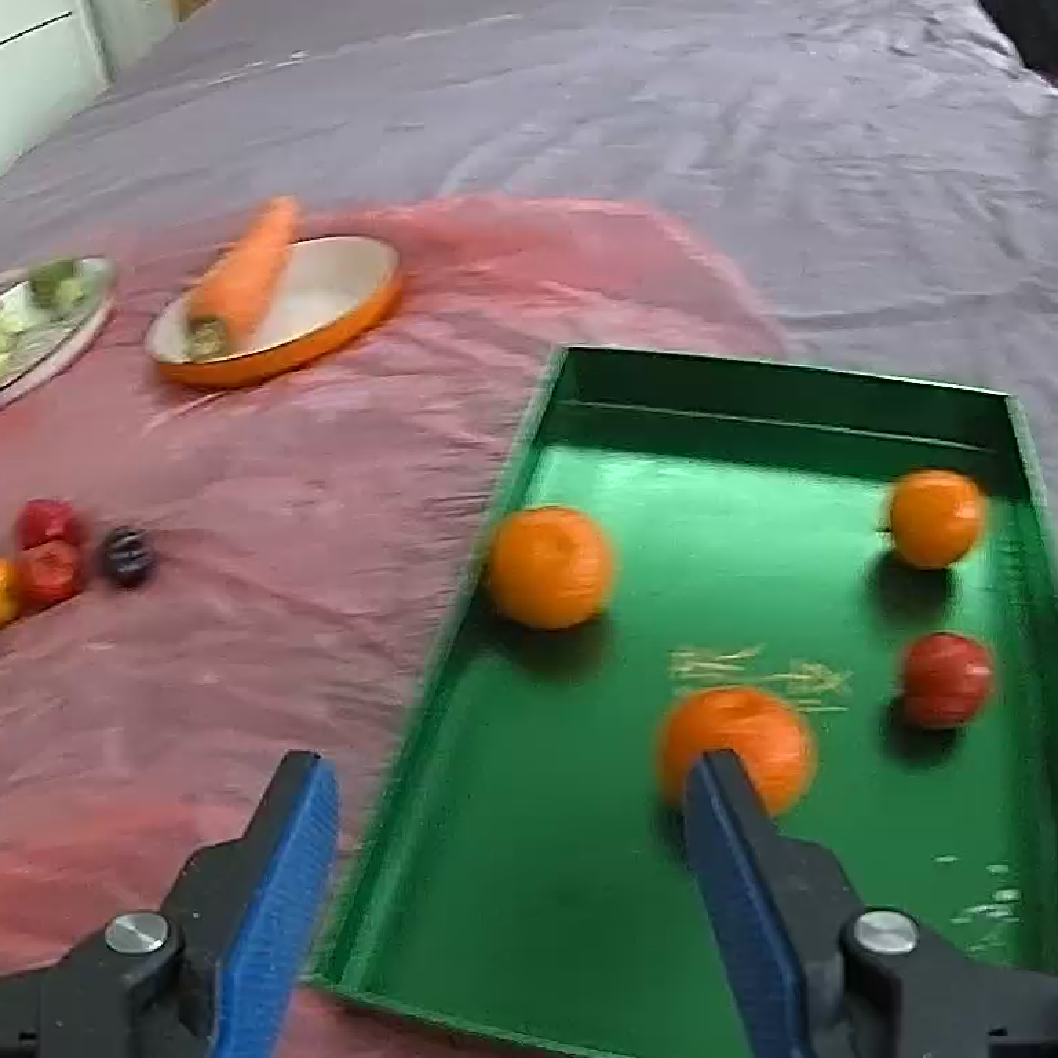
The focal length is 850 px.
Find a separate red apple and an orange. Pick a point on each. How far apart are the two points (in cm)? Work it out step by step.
Separate red apple: at (944, 672), depth ≈ 25.1 cm
Orange: at (553, 566), depth ≈ 29.4 cm
Offset in the image plane ≈ 13.2 cm
Depth offset = 29.4 − 25.1 = 4.3 cm
Total distance = √(offset in the image plane² + depth offset²) = √(13.2² + 4.3²) = 13.9 cm
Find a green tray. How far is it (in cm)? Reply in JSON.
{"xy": [522, 890], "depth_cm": 24.6}
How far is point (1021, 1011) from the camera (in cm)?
6.3
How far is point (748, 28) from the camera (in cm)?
90.9
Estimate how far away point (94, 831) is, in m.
0.271
